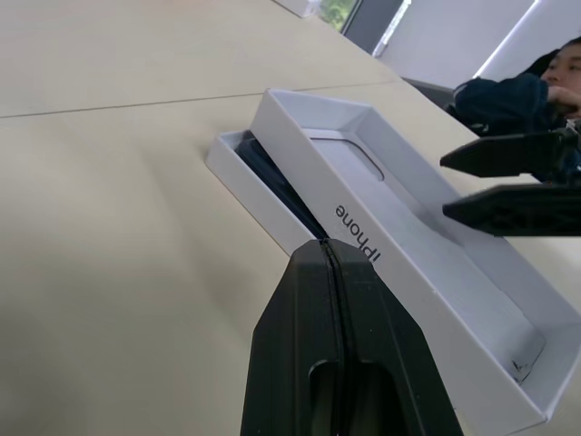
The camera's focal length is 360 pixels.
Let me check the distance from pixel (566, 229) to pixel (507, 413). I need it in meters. around 0.092 meters
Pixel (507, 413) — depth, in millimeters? around 132 millimeters
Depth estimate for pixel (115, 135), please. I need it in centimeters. around 18.0 centimeters
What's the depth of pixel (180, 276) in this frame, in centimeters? around 14.1 centimeters
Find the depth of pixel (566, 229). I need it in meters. around 0.168 meters
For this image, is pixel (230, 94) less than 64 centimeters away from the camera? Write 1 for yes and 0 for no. 1
